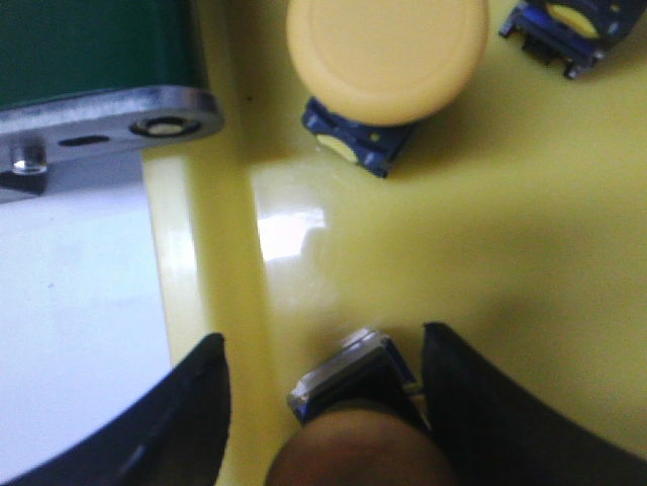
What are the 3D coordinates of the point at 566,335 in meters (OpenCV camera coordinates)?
(0.081, 0.034, 0.164)

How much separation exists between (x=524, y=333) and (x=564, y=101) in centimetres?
7.8

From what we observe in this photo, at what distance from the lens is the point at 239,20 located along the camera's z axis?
0.579 feet

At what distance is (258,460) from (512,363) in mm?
86

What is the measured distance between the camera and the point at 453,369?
3.62 inches

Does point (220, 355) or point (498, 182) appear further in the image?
point (498, 182)

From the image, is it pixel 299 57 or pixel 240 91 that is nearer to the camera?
pixel 299 57

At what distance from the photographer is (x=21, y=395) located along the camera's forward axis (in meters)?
0.18

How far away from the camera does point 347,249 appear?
0.561 feet

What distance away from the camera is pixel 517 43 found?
0.17m

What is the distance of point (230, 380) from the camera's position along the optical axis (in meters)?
0.14

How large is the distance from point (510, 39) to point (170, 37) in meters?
0.12

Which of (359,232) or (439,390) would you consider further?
(359,232)

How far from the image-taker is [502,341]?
0.17 m

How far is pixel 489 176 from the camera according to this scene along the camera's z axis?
0.552 feet

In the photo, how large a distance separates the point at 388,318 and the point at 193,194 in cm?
7.6

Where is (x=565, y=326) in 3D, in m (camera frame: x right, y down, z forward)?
(0.080, 0.031, 0.164)

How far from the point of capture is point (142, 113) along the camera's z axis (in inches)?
4.24

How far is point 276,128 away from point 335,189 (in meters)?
0.03

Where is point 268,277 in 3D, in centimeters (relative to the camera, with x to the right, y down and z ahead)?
(-1.8, 1.6, 17.2)

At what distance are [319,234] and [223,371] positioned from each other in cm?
7.7
